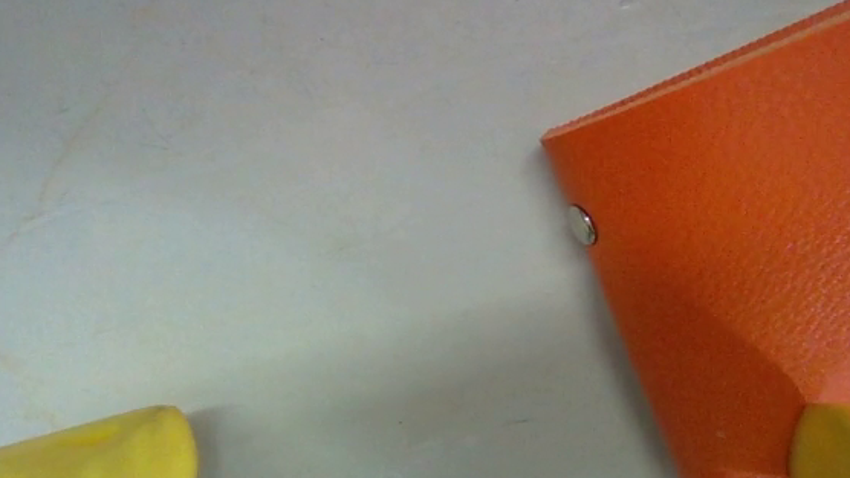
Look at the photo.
- L/R offset from the jaws to the small metal rivet (cm; use signs: + is left): -1.3
- the small metal rivet distance along gripper axis (cm): 0.9
- wrist-cam vertical offset from the gripper axis to the small metal rivet (cm; positive means up): +3.2
